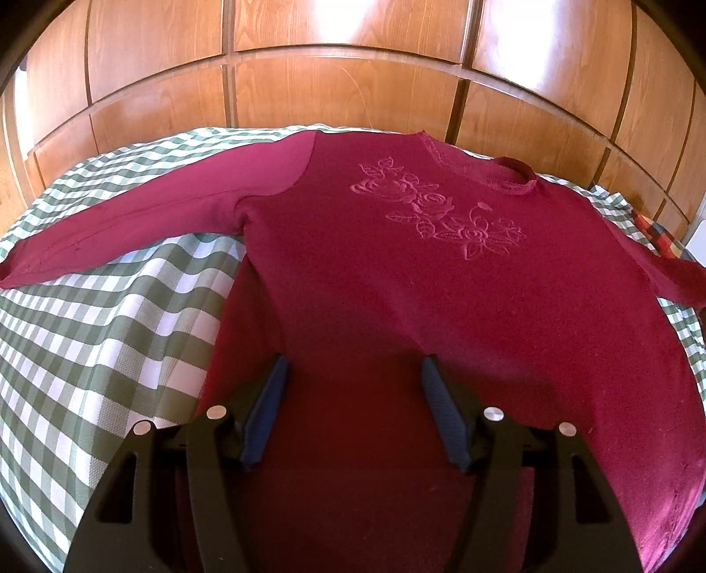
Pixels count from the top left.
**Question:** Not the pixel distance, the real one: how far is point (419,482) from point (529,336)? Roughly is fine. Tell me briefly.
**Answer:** Straight-line distance, point (419,482) to point (529,336): 9 centimetres.

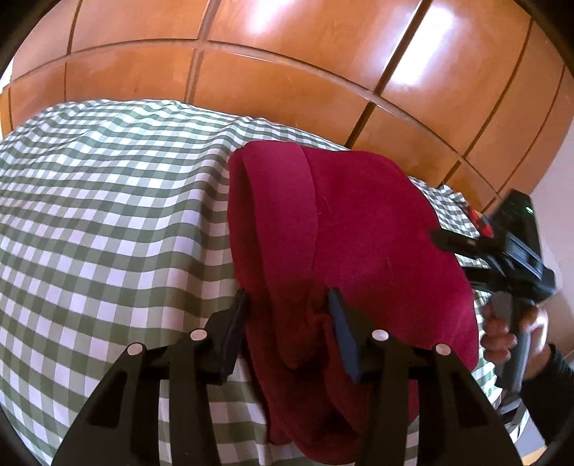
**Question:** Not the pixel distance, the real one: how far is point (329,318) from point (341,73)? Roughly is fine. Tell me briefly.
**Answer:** Straight-line distance, point (329,318) to point (341,73): 46 centimetres.

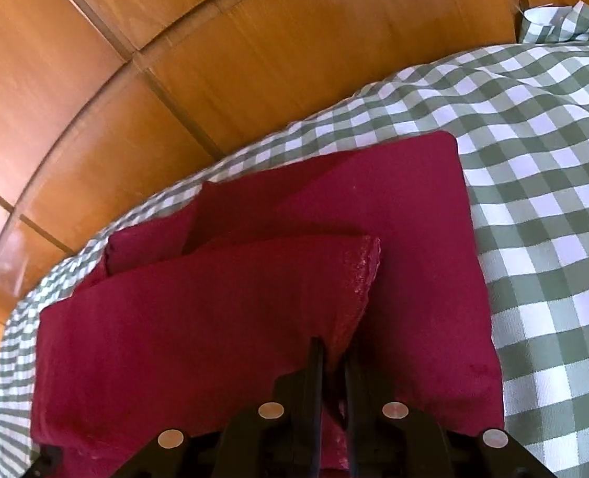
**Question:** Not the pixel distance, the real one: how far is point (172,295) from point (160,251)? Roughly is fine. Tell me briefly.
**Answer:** Straight-line distance, point (172,295) to point (160,251): 8 centimetres.

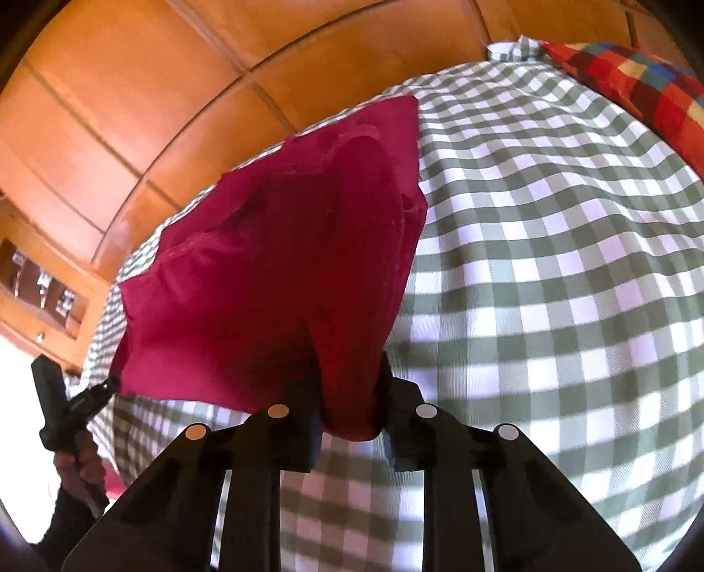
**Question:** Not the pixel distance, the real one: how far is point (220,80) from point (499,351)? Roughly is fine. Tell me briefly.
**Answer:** Straight-line distance, point (220,80) to point (499,351): 53 centimetres.

